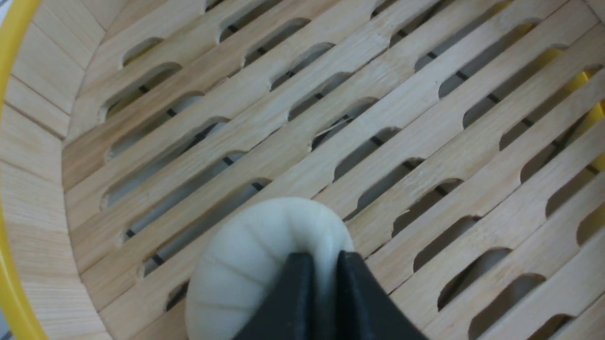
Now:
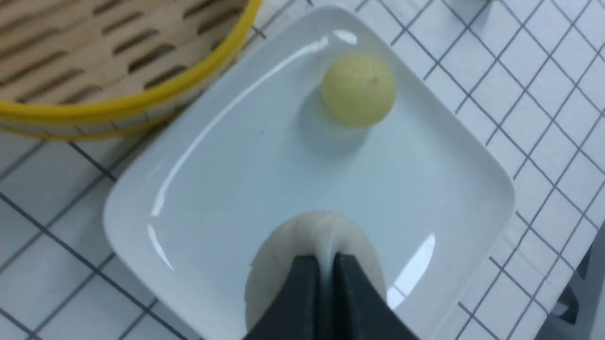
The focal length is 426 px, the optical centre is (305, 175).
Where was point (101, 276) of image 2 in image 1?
out of view
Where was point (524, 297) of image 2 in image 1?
out of view
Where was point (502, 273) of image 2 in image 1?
out of view
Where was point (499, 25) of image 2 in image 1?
out of view
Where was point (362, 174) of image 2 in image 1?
out of view
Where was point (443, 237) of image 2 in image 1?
out of view
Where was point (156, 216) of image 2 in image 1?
out of view
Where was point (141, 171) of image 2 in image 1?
out of view
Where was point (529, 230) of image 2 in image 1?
out of view
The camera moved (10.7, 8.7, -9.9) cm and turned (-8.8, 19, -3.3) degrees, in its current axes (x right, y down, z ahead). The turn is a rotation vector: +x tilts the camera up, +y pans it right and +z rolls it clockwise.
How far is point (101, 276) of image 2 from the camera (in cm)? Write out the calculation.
In image 1: out of view, so can't triangulate
Depth ~ 26.0 cm
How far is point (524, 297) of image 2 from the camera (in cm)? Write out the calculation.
In image 1: out of view, so can't triangulate
Depth ~ 35.4 cm
